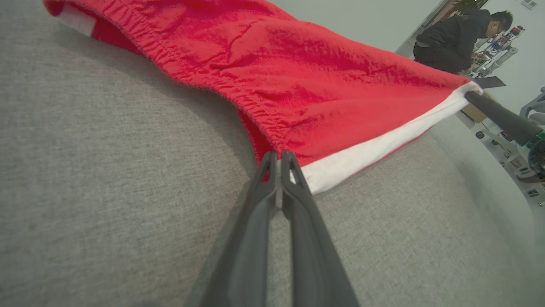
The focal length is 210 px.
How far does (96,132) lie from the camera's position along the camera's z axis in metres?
0.104

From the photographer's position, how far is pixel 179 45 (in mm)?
141

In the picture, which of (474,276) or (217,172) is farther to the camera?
(474,276)

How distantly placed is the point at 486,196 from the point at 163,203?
0.362 m

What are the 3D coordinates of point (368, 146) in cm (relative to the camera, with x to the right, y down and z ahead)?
(7.6, 0.0, 16.8)

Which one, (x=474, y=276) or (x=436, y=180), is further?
(x=436, y=180)

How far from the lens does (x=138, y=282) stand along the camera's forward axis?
7.6 cm

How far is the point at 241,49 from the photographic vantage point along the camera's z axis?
6.17 inches

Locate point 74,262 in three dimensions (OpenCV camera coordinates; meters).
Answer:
(-0.074, 0.043, 0.072)

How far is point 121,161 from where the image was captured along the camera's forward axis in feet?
0.330

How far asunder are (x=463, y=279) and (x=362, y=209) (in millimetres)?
100

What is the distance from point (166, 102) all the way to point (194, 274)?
102 millimetres

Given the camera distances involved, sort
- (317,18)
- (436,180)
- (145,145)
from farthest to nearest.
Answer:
(317,18)
(436,180)
(145,145)

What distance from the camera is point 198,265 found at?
8.8cm

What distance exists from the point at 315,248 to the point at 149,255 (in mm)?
68

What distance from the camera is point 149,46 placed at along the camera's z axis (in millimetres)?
132

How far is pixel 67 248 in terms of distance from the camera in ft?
0.241

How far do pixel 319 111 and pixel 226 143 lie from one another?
0.074 meters

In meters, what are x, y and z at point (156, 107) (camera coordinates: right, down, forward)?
(-0.074, -0.024, 0.129)

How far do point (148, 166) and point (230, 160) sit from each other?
4.3 cm

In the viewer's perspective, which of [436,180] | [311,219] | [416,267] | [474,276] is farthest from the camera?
[436,180]

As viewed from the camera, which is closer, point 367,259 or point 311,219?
point 311,219

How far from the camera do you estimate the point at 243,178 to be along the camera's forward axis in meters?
0.122
